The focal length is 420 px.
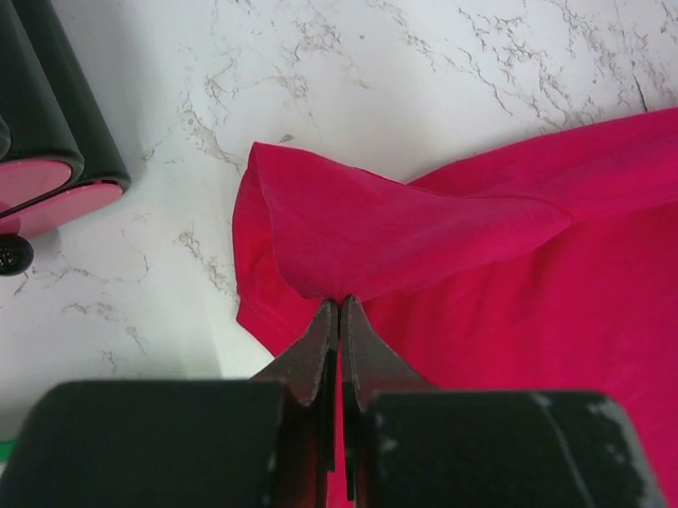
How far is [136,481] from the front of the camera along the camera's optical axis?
0.030 m

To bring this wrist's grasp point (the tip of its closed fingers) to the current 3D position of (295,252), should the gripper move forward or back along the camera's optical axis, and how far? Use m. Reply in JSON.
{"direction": "forward", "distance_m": 0.064}

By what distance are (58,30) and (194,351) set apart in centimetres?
25.5

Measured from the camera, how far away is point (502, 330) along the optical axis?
33.1 cm

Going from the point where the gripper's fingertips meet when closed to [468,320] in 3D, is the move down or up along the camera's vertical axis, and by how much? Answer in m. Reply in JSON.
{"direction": "down", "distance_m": 0.032}

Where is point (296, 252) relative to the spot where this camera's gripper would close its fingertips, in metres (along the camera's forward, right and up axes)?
(0.064, -0.023, 0.020)

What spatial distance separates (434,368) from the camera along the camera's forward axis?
328mm

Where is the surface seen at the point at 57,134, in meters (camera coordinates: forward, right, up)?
(0.230, -0.161, 0.068)

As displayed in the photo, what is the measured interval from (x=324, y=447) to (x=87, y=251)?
0.339 meters

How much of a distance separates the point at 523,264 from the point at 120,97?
34.9cm

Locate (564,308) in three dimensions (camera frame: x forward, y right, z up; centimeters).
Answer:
(33.3, 17.7, -4.2)

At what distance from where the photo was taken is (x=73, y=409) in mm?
33

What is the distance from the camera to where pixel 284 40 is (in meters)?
0.334

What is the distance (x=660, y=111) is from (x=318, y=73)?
0.895 feet

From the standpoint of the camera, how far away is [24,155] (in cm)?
21.3

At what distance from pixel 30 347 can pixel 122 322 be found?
74mm

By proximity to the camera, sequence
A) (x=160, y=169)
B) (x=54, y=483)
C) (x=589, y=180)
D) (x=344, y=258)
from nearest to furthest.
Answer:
1. (x=54, y=483)
2. (x=344, y=258)
3. (x=589, y=180)
4. (x=160, y=169)

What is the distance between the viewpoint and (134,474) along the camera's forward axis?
3.0cm

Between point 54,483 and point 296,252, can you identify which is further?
point 296,252

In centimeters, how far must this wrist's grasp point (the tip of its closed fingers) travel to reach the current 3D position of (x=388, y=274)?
6.3

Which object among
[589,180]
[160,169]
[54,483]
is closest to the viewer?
[54,483]

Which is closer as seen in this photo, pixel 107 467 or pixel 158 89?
pixel 107 467

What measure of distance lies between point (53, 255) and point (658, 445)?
0.507 metres

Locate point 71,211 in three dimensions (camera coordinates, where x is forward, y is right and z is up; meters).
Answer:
(0.298, -0.199, 0.033)

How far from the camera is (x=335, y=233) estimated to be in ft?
0.719

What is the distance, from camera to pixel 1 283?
0.320m
